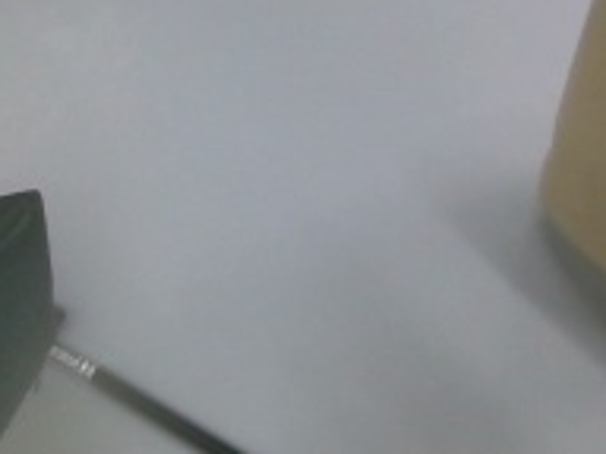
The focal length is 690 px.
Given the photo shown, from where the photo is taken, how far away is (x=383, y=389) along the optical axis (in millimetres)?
221

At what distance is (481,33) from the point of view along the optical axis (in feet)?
1.10

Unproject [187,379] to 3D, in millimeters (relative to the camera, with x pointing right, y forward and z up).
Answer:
(-37, 227, -49)

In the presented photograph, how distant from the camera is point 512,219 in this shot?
261 mm

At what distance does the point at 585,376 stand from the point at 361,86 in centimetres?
15.9

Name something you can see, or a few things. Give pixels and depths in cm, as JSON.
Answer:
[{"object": "thin metallic-looking shaft", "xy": [222, 449], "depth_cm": 21.1}]

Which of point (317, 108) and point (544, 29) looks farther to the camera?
point (544, 29)

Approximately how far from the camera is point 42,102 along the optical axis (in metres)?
0.32

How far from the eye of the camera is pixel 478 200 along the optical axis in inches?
10.54

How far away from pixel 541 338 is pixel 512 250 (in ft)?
0.12

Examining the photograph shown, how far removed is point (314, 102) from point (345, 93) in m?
0.02

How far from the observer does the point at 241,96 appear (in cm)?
31.3

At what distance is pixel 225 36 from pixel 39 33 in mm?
100

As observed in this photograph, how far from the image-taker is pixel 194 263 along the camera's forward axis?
0.26 m

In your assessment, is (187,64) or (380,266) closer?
(380,266)

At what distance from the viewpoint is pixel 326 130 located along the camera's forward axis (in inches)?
11.66

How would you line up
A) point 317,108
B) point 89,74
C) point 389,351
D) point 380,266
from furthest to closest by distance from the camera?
point 89,74
point 317,108
point 380,266
point 389,351

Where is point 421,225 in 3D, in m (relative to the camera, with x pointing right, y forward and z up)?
(0.045, 0.262, 0.001)
